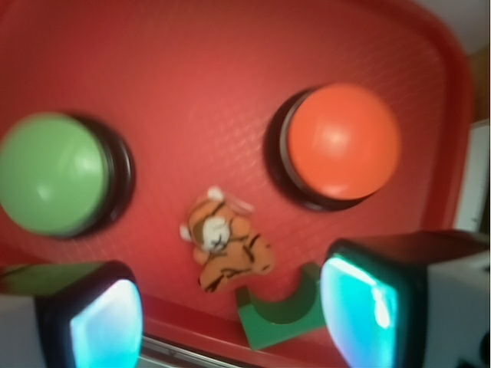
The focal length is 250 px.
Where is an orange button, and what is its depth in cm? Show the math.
Pixel: (343, 138)
Endpoints: (344, 83), (344, 199)
Size in pixels = 199 - 83 = 116 px
Real size: about 7.0 cm
Distance = focal length * real size / size in pixels = 250 * 7.0 / 116 = 15.1 cm
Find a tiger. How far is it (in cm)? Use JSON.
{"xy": [231, 251], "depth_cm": 15.1}
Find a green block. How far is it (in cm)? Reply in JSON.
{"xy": [270, 323], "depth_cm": 15.1}
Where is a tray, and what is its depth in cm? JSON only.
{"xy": [192, 77], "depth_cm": 18.5}
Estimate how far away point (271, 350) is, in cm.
16.3
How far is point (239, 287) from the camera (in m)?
0.18
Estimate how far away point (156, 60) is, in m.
0.18
